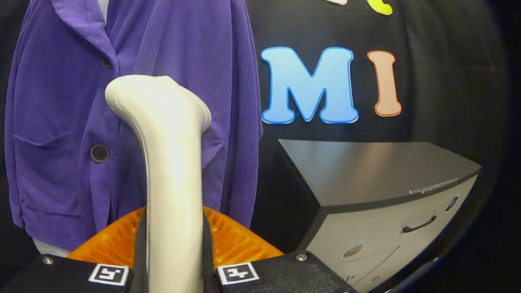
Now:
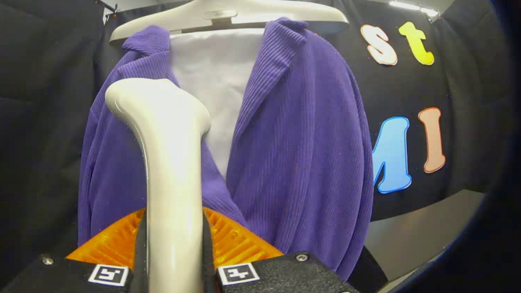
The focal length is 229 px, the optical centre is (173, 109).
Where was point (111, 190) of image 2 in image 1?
[31, 47]
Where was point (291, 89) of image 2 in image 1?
out of view
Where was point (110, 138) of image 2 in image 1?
[36, 12]
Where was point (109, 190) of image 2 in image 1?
[30, 48]
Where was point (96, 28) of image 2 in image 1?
out of view
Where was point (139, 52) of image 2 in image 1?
out of view
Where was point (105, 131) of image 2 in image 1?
[35, 10]
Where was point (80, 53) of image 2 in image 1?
out of view
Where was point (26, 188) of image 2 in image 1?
out of view
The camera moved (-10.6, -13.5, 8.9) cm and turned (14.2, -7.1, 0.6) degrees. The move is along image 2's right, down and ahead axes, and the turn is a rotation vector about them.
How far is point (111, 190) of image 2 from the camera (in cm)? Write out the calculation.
Match in image 1: (31, 47)
Lens distortion: too large to triangulate
Estimated depth ≈ 24.2 cm
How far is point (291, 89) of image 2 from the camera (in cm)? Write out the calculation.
Match in image 1: out of view, so can't triangulate
Estimated depth ≈ 21.5 cm
